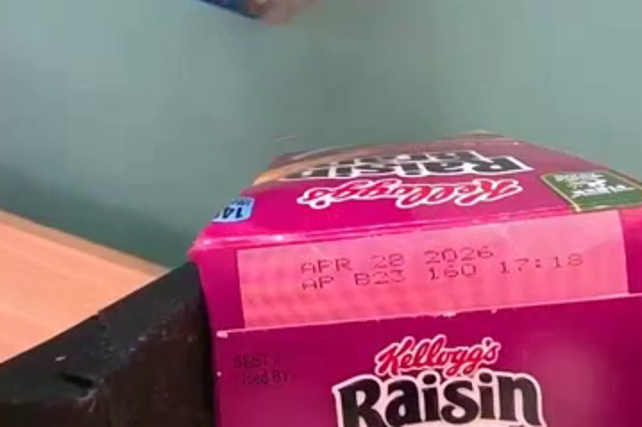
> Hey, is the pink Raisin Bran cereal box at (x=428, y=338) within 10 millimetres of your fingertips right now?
No
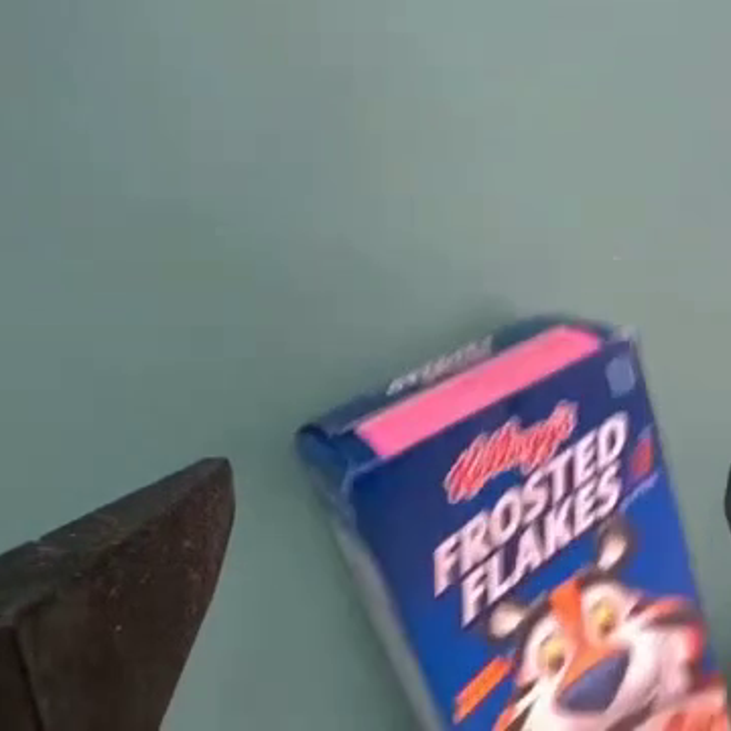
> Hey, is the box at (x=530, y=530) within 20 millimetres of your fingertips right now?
No
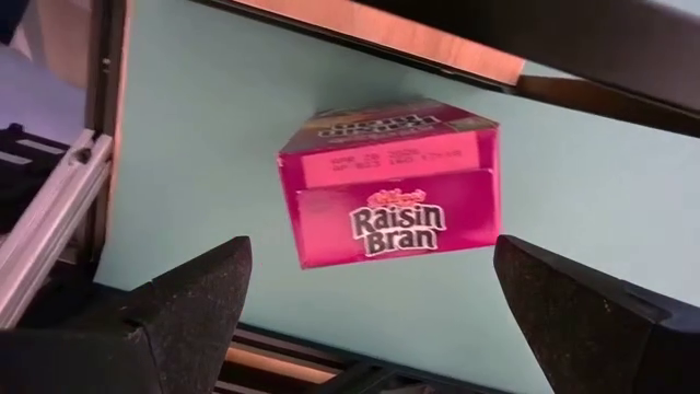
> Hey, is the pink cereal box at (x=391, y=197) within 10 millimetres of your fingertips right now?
No
